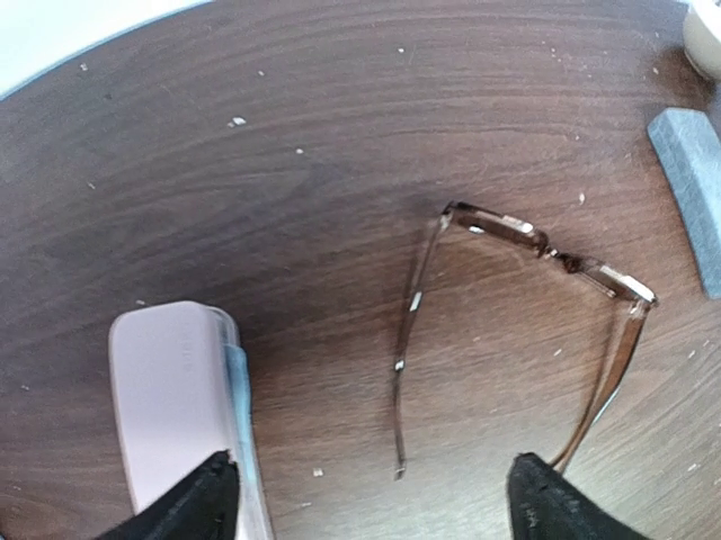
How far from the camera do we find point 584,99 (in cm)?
26.1

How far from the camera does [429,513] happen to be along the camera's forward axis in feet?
0.630

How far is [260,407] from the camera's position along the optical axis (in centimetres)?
20.3

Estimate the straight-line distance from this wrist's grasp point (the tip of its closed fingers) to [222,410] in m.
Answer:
0.105

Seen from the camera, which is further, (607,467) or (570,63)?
(570,63)

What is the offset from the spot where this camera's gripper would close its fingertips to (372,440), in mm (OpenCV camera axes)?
(0, 37, 108)

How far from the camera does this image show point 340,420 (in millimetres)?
204

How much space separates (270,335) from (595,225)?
22.9cm

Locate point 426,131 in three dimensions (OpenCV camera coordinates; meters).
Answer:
(0.039, -0.104, 0.246)

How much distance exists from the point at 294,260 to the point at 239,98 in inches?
5.41

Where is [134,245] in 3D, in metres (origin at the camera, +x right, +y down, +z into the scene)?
(-0.159, -0.024, 0.223)

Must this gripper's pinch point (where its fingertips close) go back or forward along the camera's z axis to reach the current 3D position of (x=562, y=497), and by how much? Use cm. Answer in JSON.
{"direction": "back", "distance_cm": 2.7}

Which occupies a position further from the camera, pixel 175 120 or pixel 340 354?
pixel 175 120

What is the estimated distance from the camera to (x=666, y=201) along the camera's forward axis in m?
0.243

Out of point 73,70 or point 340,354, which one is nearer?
point 340,354

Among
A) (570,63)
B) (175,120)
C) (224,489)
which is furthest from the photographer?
(570,63)

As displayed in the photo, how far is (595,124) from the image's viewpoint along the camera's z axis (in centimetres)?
25.6

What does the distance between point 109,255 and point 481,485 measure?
28.3 cm

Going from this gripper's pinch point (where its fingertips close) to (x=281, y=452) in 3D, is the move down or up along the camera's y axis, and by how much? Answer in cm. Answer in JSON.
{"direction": "down", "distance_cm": 4.5}

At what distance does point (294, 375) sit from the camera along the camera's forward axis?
20.8 cm

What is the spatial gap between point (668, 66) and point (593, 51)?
0.117 meters

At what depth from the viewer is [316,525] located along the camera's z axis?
18.9cm

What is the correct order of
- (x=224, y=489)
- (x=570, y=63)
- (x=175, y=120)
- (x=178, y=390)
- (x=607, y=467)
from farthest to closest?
1. (x=570, y=63)
2. (x=175, y=120)
3. (x=607, y=467)
4. (x=178, y=390)
5. (x=224, y=489)

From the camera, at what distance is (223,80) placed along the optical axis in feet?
0.833

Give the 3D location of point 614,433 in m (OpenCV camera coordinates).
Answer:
(0.163, 0.101, 0.203)

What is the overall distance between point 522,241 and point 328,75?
184 millimetres

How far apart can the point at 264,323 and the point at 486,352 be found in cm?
13.1
